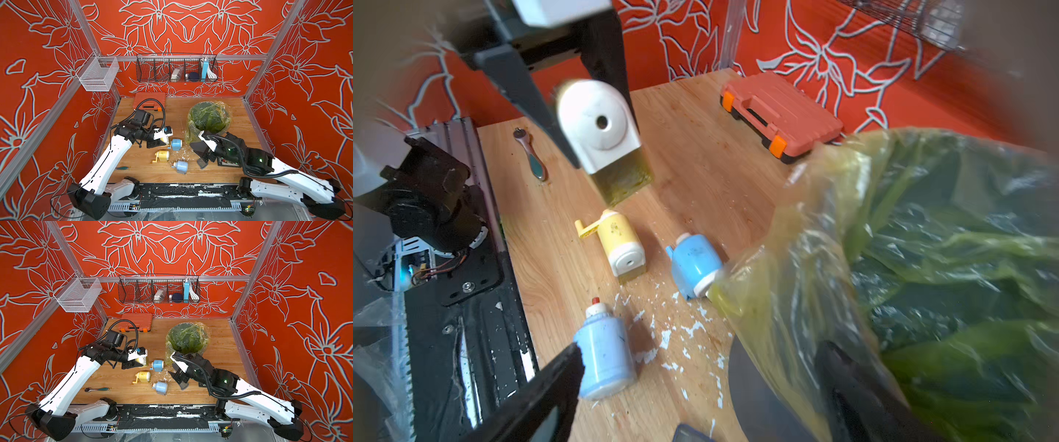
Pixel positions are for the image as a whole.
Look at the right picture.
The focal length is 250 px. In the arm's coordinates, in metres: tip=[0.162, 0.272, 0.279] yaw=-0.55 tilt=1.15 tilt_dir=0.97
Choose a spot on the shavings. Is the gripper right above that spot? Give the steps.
Shavings: pixel (666, 341)
Where the gripper would land: (675, 406)
Gap right in the picture ≈ -0.017 m
Gap up in the picture ≈ 0.067 m
Picture right, in the arm's axes = (cos(yaw), sin(yaw)) = (cos(-0.55), sin(-0.55)) = (0.853, -0.523)
Picture up, in the arm's axes = (-sin(yaw), cos(yaw)) = (0.523, 0.853)
Move = gap right × picture right + gap up × picture up = -0.017 × (0.853, -0.523) + 0.067 × (0.523, 0.853) = (0.021, 0.066) m
Goal = tip + move = (0.162, 0.272) + (0.021, 0.066) = (0.183, 0.338) m
Distance to move = √(0.021² + 0.066²) = 0.069 m
Lined up (within 0.02 m)? 0.069 ≥ 0.02, so no
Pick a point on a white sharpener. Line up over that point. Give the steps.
White sharpener: pixel (597, 123)
Where the gripper would land: (675, 406)
Gap right in the picture ≈ -0.069 m
Gap up in the picture ≈ 0.123 m
Picture right, in the arm's axes = (cos(yaw), sin(yaw)) = (cos(-0.55), sin(-0.55)) = (0.853, -0.523)
Picture up, in the arm's axes = (-sin(yaw), cos(yaw)) = (0.523, 0.853)
Move = gap right × picture right + gap up × picture up = -0.069 × (0.853, -0.523) + 0.123 × (0.523, 0.853) = (0.005, 0.141) m
Goal = tip + move = (0.162, 0.272) + (0.005, 0.141) = (0.167, 0.413) m
Distance to move = √(0.005² + 0.141²) = 0.141 m
Lined up already (within 0.02 m)? 0.141 ≥ 0.02, so no
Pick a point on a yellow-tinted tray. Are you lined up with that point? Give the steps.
Yellow-tinted tray: pixel (626, 180)
Where the gripper would land: (675, 406)
Gap right in the picture ≈ -0.055 m
Gap up in the picture ≈ 0.120 m
Picture right, in the arm's axes = (cos(yaw), sin(yaw)) = (cos(-0.55), sin(-0.55)) = (0.853, -0.523)
Picture up, in the arm's axes = (-sin(yaw), cos(yaw)) = (0.523, 0.853)
Move = gap right × picture right + gap up × picture up = -0.055 × (0.853, -0.523) + 0.120 × (0.523, 0.853) = (0.016, 0.131) m
Goal = tip + move = (0.162, 0.272) + (0.016, 0.131) = (0.178, 0.403) m
Distance to move = √(0.016² + 0.131²) = 0.132 m
Lined up (within 0.02 m)? 0.132 ≥ 0.02, so no
